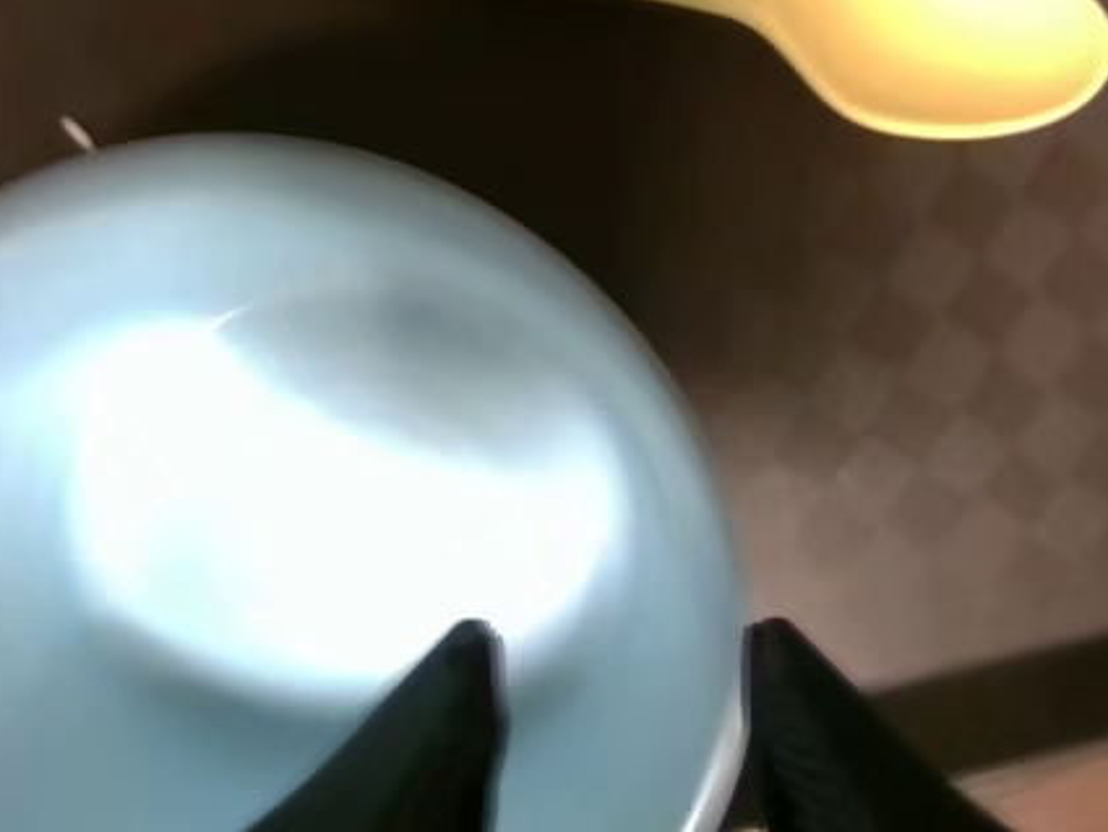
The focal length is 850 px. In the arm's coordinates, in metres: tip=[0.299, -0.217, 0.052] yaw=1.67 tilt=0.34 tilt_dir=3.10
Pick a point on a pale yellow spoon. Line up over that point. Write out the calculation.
Pale yellow spoon: pixel (947, 37)
Spot straight below the gripper: (595, 552)
Error right in the image ≈ 0.057 m
Error up in the image ≈ 0.082 m
Image right, in the arm's axes = (cos(yaw), sin(yaw)) = (cos(1.67), sin(1.67)) = (-0.099, 0.995)
Image up, in the arm's axes = (-sin(yaw), cos(yaw)) = (-0.995, -0.099)
Move = error right · image right + error up · image up = 0.057 · (-0.099, 0.995) + 0.082 · (-0.995, -0.099) = (-0.087, 0.049) m
New position = tip + move = (0.299, -0.217) + (-0.087, 0.049) = (0.212, -0.168) m
Distance to move = √((-0.087)² + 0.049²) = 0.100 m
Lined up before the move (within 0.02 m)? 0.100 ≥ 0.02, so no
